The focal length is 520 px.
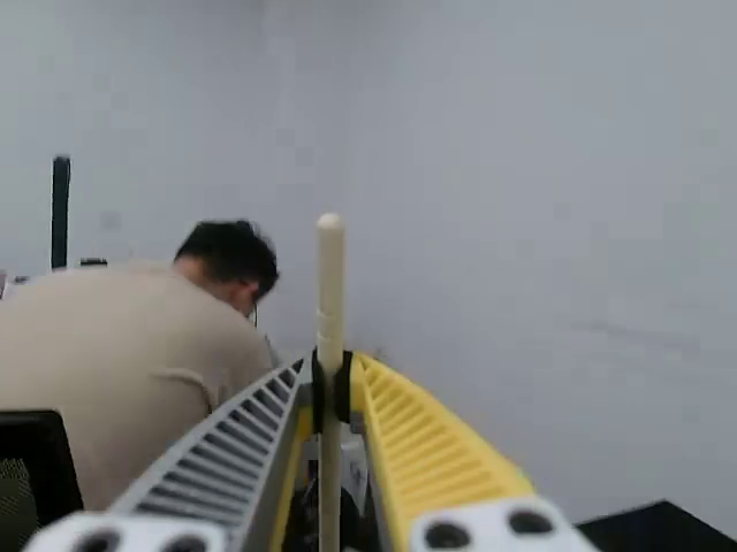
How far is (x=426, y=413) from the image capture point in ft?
0.35

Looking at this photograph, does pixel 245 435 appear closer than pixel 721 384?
Yes

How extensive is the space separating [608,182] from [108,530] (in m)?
0.85

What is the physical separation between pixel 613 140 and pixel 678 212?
6.15 inches

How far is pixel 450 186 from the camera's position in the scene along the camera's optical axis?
3.577ft

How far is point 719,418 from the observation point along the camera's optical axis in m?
0.65

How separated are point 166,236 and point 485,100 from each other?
3.617 feet

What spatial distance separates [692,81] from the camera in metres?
0.70

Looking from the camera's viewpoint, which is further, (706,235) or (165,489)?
(706,235)

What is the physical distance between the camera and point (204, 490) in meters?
0.08

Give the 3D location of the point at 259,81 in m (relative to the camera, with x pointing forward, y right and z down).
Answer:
(1.711, -0.356, -0.651)

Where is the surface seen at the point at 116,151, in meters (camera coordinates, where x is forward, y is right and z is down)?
(1.608, -0.773, -0.395)

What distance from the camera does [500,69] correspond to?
0.99 metres

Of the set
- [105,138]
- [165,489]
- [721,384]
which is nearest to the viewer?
[165,489]

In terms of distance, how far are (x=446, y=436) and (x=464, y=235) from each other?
97.5 cm

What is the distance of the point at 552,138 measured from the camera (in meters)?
0.89

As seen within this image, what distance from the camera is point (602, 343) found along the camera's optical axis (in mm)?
790

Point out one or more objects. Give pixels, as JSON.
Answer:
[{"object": "single wooden chopstick", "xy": [331, 346]}]
